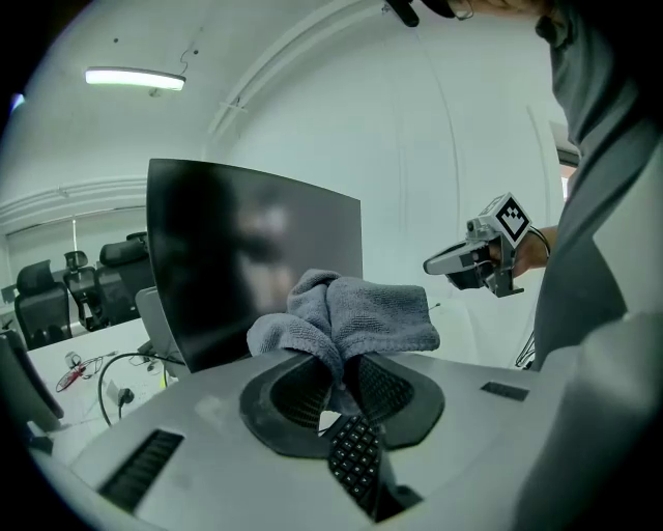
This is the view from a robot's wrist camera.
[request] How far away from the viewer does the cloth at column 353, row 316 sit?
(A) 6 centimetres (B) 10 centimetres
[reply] B
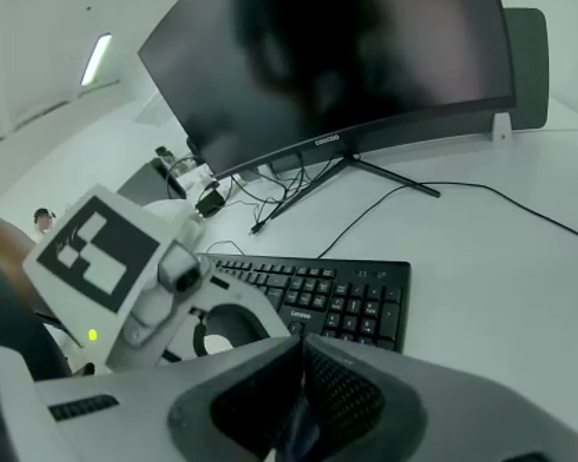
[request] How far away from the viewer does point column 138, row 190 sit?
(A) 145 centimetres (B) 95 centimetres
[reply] B
